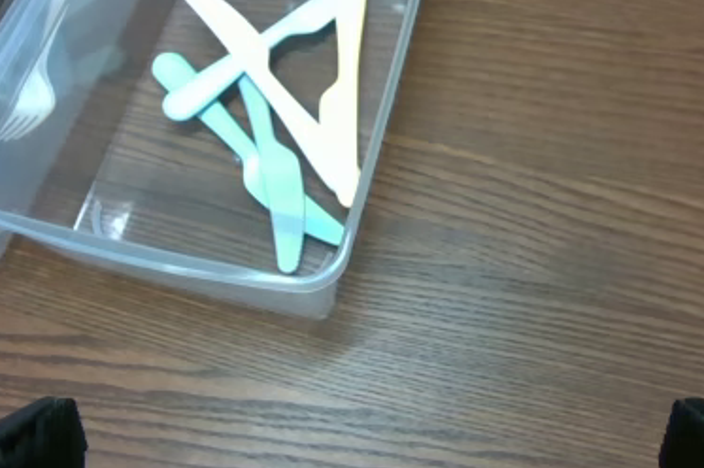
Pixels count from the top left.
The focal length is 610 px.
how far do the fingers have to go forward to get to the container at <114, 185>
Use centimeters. about 27.3 centimeters
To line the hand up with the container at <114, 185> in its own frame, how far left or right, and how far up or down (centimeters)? left by 15.4 centimeters, down by 7.1 centimeters
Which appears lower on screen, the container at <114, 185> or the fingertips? the fingertips
